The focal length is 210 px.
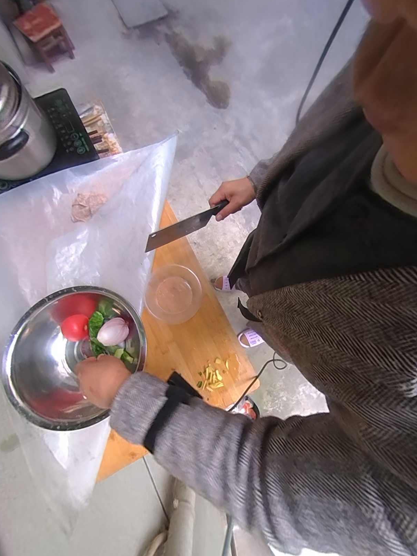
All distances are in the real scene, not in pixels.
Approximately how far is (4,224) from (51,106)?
1.308 feet

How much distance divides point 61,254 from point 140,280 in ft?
0.739

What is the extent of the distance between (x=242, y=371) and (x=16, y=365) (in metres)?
0.498

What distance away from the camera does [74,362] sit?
1.708 ft

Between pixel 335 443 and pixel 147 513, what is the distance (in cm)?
78.3

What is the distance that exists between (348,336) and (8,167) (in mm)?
789

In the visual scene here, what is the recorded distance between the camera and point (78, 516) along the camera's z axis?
460mm

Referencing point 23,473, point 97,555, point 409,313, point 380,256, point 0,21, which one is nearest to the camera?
point 409,313

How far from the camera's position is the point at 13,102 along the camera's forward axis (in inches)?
16.71

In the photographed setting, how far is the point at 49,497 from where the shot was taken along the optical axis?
16.76 inches

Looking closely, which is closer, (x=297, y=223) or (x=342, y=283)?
(x=342, y=283)

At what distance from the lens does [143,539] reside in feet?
1.970

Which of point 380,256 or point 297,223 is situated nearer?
point 380,256

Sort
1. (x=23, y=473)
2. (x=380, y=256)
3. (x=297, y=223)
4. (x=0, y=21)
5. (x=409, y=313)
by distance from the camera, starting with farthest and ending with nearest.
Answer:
(x=0, y=21) → (x=23, y=473) → (x=297, y=223) → (x=380, y=256) → (x=409, y=313)

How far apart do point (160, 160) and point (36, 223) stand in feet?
1.307

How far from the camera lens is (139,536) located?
1.955ft

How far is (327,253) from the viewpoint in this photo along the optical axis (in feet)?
0.614

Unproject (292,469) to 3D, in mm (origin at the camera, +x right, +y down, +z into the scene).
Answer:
(77, 177, 205)

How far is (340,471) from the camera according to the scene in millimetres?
180

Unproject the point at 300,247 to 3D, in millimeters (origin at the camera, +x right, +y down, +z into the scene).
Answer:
(92, -31, 213)

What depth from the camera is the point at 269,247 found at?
25.9 centimetres

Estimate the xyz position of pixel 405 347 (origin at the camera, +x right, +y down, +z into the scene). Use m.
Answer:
(0.119, 0.041, 0.131)

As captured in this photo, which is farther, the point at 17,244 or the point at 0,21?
the point at 0,21
